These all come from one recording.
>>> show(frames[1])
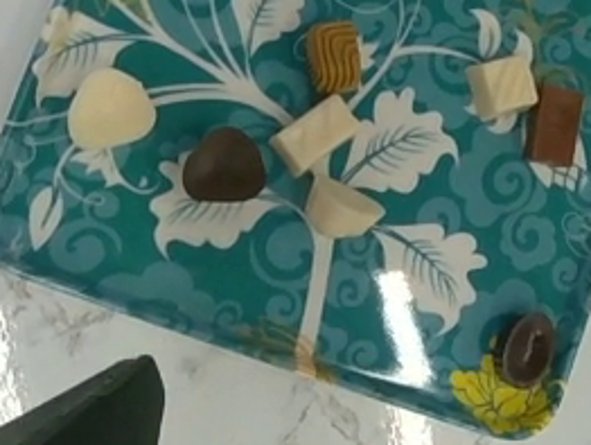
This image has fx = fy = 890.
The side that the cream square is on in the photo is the right.
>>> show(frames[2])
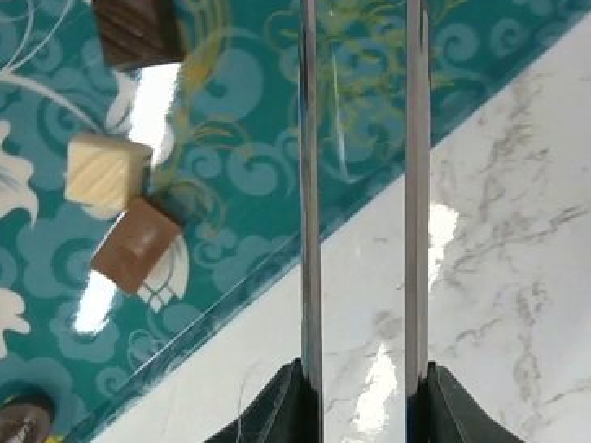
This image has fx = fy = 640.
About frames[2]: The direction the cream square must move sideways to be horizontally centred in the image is right.
